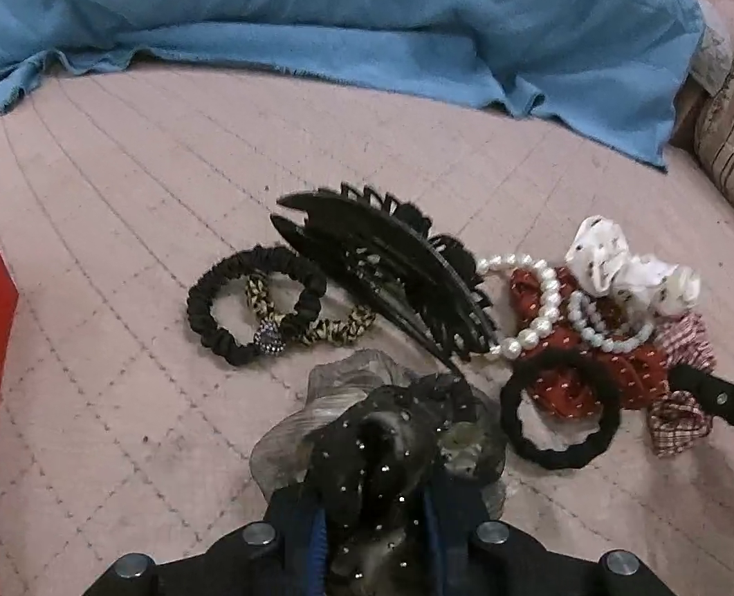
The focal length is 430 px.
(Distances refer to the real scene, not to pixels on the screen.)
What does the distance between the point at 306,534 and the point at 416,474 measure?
0.030 metres

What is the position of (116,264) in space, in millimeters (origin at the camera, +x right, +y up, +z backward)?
(-123, 19, -184)

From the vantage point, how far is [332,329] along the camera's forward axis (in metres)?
0.177

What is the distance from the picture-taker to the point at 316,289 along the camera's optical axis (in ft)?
0.566

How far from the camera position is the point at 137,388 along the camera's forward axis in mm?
148

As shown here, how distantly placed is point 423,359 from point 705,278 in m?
0.305

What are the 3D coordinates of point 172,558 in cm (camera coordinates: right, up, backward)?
(-6.6, -8.5, -11.2)

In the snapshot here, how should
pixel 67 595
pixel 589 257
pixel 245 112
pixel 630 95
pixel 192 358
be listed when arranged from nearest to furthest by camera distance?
pixel 67 595
pixel 192 358
pixel 589 257
pixel 245 112
pixel 630 95

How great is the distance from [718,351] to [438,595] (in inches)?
12.16

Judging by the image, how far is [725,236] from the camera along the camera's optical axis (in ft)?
1.233

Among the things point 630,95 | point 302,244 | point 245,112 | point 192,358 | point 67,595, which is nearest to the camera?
point 67,595

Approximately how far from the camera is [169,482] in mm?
129

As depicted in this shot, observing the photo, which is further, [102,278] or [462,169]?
[462,169]

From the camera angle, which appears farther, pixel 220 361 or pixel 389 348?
pixel 389 348

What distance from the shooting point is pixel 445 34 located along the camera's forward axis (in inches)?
15.54

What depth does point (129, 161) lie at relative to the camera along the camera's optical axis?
0.236 m

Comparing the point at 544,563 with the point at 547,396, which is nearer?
the point at 544,563

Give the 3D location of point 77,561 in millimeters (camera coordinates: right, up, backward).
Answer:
(-102, -87, -100)

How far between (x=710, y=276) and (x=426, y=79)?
33.8 centimetres

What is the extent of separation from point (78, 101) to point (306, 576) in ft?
1.310

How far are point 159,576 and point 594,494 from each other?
6.86 inches

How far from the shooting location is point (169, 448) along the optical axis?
0.137 m

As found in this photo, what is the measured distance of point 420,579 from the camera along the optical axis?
0.081 meters
